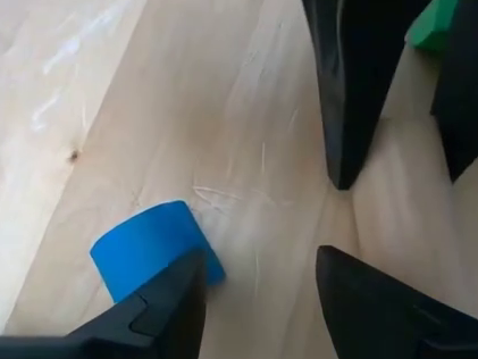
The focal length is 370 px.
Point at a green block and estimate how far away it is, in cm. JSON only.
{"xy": [428, 30], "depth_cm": 13.7}
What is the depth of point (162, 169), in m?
0.138
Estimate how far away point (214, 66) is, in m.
0.147
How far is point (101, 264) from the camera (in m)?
0.118
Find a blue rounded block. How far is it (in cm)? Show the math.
Position in the image: (145, 243)
Edge pixels: (105, 284), (204, 235)
Apparent size = sqrt((204 - 105)^2 + (284 - 235)^2) = 110 px
Real size: about 3.5 cm
Distance from the camera = focal length * real size / apparent size = 370 * 3.5 / 110 = 11.8 cm
